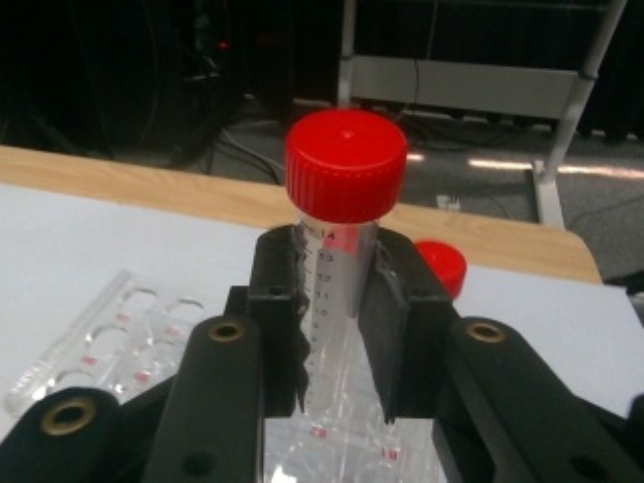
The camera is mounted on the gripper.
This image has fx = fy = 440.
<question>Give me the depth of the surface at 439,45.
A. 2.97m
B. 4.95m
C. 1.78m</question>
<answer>C. 1.78m</answer>
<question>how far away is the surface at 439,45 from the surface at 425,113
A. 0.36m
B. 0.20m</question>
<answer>A. 0.36m</answer>
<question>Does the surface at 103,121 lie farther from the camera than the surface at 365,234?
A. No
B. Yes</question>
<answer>B. Yes</answer>
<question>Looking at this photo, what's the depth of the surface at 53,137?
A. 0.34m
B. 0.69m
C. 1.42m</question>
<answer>C. 1.42m</answer>
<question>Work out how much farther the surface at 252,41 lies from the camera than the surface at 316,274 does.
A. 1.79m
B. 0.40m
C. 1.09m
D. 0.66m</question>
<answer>A. 1.79m</answer>
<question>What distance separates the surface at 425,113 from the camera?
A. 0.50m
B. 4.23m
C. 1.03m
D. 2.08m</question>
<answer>D. 2.08m</answer>
